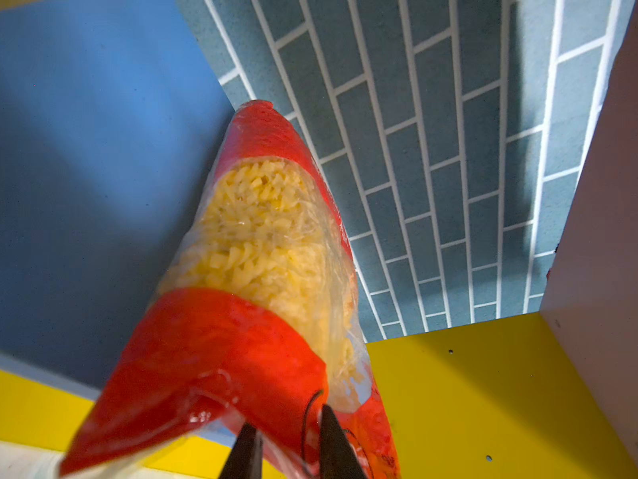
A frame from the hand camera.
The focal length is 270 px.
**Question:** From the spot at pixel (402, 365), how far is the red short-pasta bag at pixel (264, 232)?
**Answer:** 41.6 centimeters

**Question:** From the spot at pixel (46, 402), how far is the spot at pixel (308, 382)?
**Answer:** 18.6 centimeters

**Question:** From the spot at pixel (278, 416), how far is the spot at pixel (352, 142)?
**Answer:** 31.8 centimeters

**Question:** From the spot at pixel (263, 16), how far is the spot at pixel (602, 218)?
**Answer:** 35.0 centimeters

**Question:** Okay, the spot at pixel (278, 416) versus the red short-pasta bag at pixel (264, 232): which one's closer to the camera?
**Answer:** the spot at pixel (278, 416)

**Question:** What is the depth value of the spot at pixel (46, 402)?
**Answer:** 14.1 centimeters

